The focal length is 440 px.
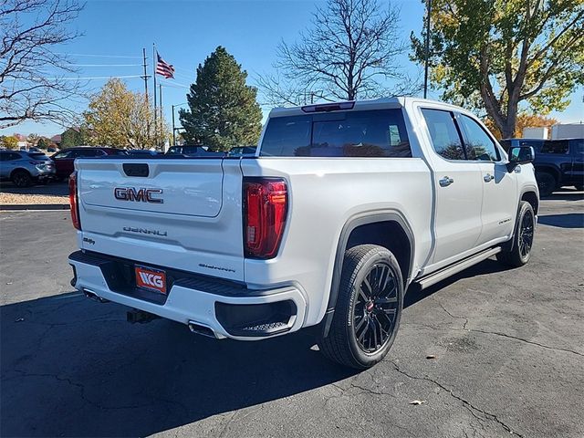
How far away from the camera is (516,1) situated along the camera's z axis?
20672mm

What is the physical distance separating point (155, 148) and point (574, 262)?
37508 millimetres

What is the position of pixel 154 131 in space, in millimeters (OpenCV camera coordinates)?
(-11908, -7556, 37969)

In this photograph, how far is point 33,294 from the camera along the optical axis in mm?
5020

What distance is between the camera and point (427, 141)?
153 inches

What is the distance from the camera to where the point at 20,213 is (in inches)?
476

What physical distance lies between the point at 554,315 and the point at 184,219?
3.71 metres

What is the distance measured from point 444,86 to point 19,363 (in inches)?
1066

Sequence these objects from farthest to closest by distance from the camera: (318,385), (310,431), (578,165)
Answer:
(578,165)
(318,385)
(310,431)

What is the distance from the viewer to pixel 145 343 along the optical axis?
3.74 metres

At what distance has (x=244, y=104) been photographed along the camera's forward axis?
143 feet

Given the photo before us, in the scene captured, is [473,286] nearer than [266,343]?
No

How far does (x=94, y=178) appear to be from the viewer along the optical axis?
3.21m

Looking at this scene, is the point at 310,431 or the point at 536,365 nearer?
the point at 310,431

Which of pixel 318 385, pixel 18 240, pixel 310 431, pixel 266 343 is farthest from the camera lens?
pixel 18 240

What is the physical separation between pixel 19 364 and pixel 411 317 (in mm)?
3379

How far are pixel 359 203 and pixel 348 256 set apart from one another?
382mm

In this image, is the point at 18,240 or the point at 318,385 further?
the point at 18,240

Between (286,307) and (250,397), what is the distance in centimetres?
81

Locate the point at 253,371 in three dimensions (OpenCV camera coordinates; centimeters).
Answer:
(-29, 113, 325)

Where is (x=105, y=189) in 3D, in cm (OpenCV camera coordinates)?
(-133, -21, 312)

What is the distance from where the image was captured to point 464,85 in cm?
2273

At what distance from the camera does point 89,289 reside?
126 inches
